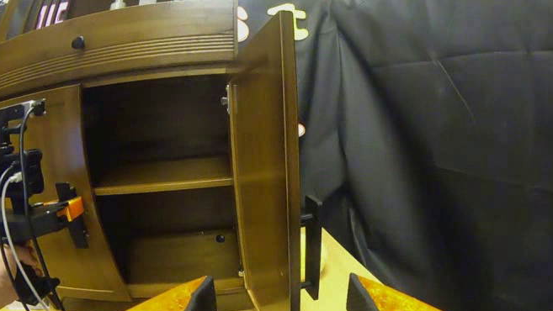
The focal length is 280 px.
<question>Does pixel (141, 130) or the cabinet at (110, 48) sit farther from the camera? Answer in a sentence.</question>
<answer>Ranking pixel (141, 130) and the cabinet at (110, 48) by depth, the farther comes out as pixel (141, 130).</answer>
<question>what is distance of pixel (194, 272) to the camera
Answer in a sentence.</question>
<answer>The z-distance from the camera to pixel (194, 272) is 58.6 centimetres.</answer>
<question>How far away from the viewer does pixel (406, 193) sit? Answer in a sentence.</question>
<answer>Along the camera's viewing axis, pixel (406, 193) is 90.7 centimetres out.</answer>
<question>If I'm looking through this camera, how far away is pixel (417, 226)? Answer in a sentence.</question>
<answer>From the viewpoint of this photo, pixel (417, 226) is 85.5 centimetres away.</answer>
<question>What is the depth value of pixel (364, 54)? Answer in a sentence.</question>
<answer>Pixel (364, 54) is at a depth of 106.1 centimetres.</answer>
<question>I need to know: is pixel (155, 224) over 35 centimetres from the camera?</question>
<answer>yes</answer>
